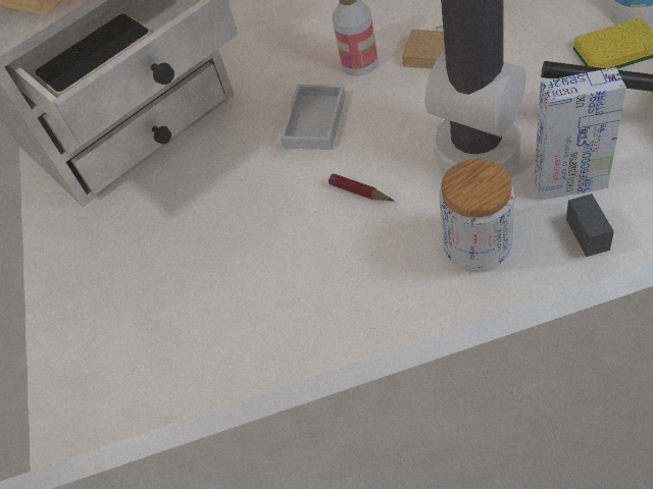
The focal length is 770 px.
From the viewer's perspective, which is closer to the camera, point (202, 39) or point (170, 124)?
point (202, 39)

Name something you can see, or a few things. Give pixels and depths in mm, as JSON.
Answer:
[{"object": "phone", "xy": [91, 53], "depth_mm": 1062}, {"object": "marker", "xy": [357, 187], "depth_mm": 1083}, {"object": "jar", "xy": [476, 214], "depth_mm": 896}, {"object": "block", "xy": [589, 225], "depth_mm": 948}]

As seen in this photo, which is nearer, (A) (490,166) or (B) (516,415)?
(B) (516,415)

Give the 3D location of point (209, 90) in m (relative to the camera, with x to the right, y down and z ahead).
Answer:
(-0.184, -0.243, 1.212)

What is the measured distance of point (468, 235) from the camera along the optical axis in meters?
0.926

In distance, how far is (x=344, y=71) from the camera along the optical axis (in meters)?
1.258

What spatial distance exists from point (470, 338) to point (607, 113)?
0.452 meters

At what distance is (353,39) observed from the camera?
118.8 cm

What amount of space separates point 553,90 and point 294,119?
43.9 cm

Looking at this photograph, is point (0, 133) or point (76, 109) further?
point (0, 133)

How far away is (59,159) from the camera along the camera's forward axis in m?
1.100

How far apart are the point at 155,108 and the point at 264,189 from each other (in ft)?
0.684

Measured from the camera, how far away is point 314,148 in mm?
1163

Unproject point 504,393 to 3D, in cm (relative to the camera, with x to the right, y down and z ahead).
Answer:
(15.6, 13.1, 67.6)

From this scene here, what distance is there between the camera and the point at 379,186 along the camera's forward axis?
1.099 m

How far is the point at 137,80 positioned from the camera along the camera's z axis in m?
0.972

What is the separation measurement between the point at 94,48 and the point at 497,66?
1.798ft

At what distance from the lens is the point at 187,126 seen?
1236mm
